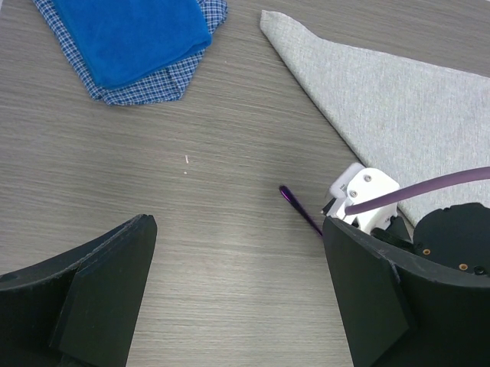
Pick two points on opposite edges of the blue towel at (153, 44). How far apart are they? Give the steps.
Physical size ≈ 15.6 cm
Edges: (76, 44), (209, 44)
Size in pixels = 209 − 76 = 133 px
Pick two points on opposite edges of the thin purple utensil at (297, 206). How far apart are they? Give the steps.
Physical size ≈ 8.4 cm
Edges: (281, 186), (318, 234)
Size in pixels = √((318 − 281)² + (234 − 186)²) = 61 px
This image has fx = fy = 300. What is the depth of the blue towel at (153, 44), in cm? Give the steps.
Distance from the camera = focal length × physical size / size in pixels = 300 × 15.6 / 133 = 35.2 cm
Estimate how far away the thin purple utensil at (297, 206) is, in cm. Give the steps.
Distance from the camera = focal length × physical size / size in pixels = 300 × 8.4 / 61 = 41.3 cm
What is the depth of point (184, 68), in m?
0.38
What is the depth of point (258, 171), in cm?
40.3
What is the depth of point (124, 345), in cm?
10.9
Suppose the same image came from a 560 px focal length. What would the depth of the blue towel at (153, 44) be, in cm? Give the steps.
Distance from the camera = focal length × physical size / size in pixels = 560 × 15.6 / 133 = 65.7 cm
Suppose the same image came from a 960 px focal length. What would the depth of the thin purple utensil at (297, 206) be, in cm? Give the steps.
Distance from the camera = focal length × physical size / size in pixels = 960 × 8.4 / 61 = 132.2 cm
